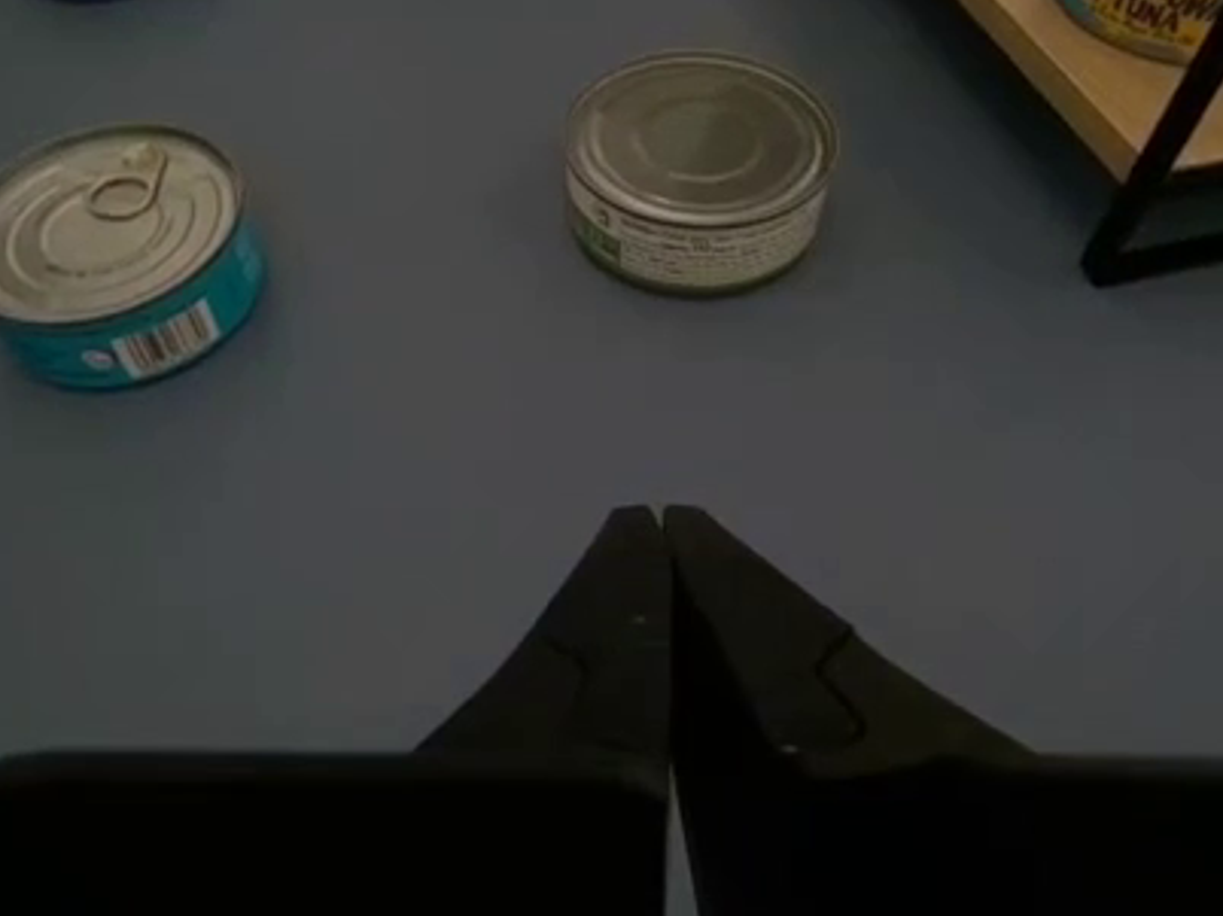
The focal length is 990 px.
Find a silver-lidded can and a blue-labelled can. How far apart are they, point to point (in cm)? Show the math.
Silver-lidded can: at (701, 129), depth ~ 31.2 cm
Blue-labelled can: at (104, 238), depth ~ 29.4 cm
Difference across the image ~ 18.4 cm
Depth difference = 31.2 - 29.4 = 1.8 cm
Distance = sqrt(difference across the image**2 + depth difference**2) = sqrt(18.4**2 + 1.8**2) = 18.5 cm
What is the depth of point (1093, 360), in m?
0.292
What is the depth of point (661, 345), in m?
0.300
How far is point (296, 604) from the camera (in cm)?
25.2
